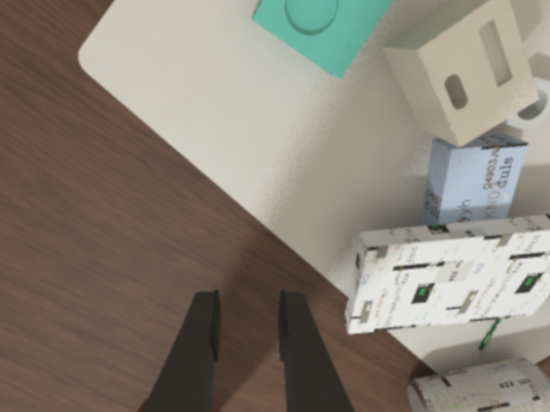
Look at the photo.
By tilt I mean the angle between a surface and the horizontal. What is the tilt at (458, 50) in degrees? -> about 0 deg
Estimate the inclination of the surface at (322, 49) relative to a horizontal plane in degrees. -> about 0 deg
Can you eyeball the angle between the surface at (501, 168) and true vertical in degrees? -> about 90 deg
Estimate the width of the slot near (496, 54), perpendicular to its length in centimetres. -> about 0.9 centimetres
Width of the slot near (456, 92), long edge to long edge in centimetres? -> about 0.9 centimetres
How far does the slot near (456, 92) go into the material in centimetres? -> about 1.5 centimetres
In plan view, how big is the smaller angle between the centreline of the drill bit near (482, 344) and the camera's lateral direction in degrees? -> about 79 deg
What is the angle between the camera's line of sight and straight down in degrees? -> about 27 deg
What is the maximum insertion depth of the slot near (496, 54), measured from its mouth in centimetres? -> about 0.5 centimetres
